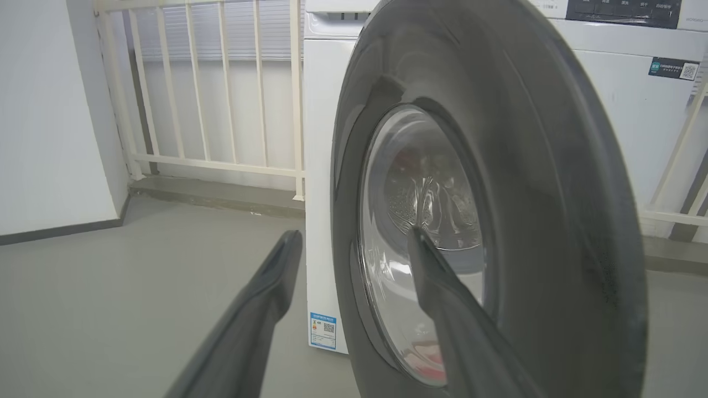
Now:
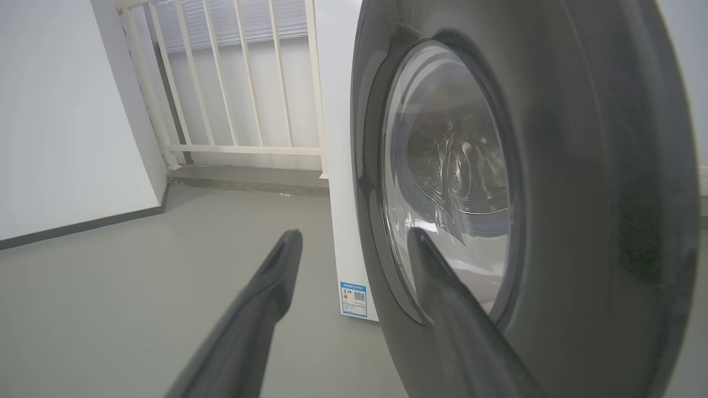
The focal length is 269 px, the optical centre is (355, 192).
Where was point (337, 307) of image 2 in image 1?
[305, 338]
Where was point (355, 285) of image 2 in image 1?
[325, 316]
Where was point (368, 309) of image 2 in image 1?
[337, 341]
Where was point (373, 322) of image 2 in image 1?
[342, 354]
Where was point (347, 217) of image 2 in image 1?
[322, 248]
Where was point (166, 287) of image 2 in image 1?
[119, 311]
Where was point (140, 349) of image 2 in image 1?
[87, 381]
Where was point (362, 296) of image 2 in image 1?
[331, 327]
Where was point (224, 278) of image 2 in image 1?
[184, 302]
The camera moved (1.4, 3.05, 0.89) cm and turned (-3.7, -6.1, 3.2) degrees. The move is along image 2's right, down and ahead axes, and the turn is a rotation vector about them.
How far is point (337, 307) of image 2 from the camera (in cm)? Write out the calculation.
In image 1: (305, 338)
Lens distortion: small
With the camera's turn undone = (305, 338) rotated by (3.7, 6.1, -3.2) degrees = (343, 316)
Disparity in y = 316 − 307 = 9 px, too small to triangulate
Estimated depth ≈ 76.4 cm
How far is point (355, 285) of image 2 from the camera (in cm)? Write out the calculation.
In image 1: (325, 316)
Lens distortion: small
With the camera's turn undone = (325, 316) rotated by (3.7, 6.1, -3.2) degrees = (360, 296)
Disparity in y = 296 − 285 = 11 px
Pixels from centre = 296 − 192 = 104 px
Depth = (focal length × move down − pixels from centre × move ahead) ÷ disparity = (269 × 3.05 − 104 × 0.89) ÷ 11 = (820.45 − 92.56) ÷ 11 = 727.89 ÷ 11 = 66.2 cm
